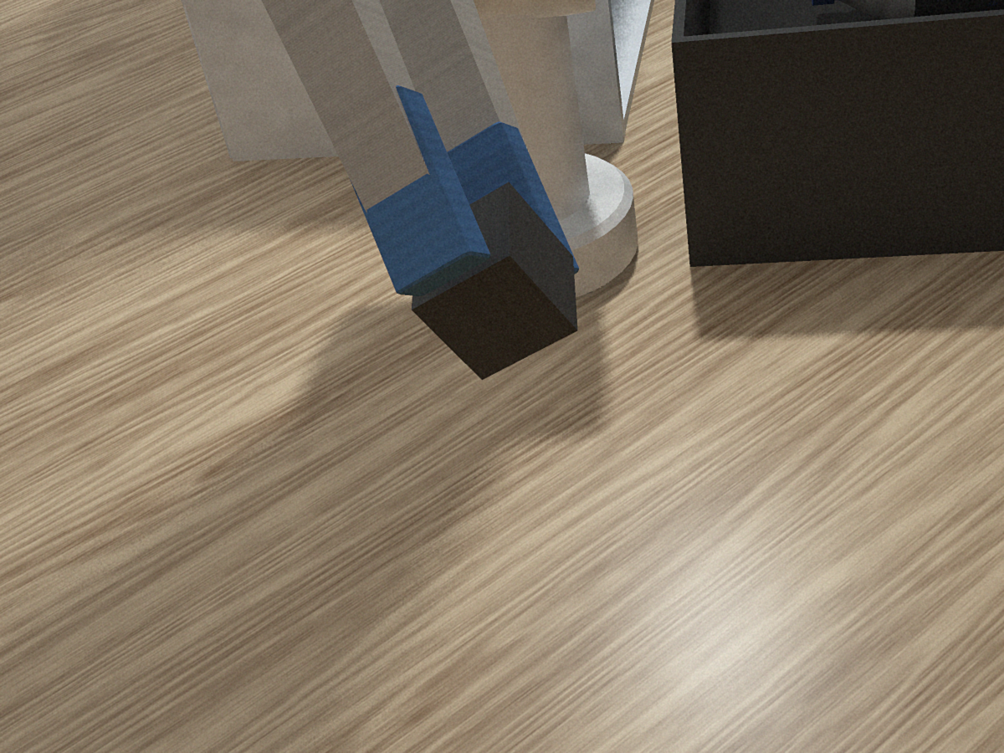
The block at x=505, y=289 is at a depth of 25.3cm.
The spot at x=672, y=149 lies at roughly 77.4cm from the camera.
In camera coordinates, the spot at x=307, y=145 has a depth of 82.8cm.
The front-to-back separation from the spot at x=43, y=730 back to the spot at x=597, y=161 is 19.7cm.
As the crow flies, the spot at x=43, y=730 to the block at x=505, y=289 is 34.0cm.
